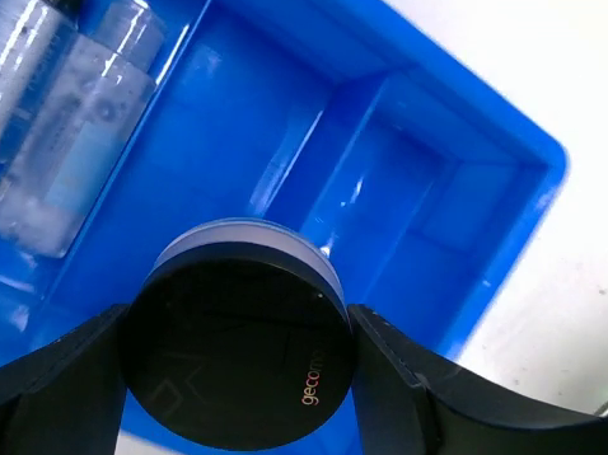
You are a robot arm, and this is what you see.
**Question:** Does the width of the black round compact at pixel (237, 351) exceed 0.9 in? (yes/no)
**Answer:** Yes.

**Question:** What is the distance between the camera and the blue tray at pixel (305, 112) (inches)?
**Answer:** Estimated at 10.4 in.

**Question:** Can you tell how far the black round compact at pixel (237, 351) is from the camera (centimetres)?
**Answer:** 12.5 cm, roughly.

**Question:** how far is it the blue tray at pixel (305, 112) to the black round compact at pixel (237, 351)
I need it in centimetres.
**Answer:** 17.5 cm

